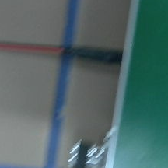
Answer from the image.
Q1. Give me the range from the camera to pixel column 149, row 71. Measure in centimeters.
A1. 25.6 centimeters

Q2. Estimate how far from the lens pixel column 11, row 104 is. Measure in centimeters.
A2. 34.8 centimeters

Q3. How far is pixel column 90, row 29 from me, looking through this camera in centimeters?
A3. 34.6 centimeters

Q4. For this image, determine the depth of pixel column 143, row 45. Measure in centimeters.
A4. 25.8 centimeters

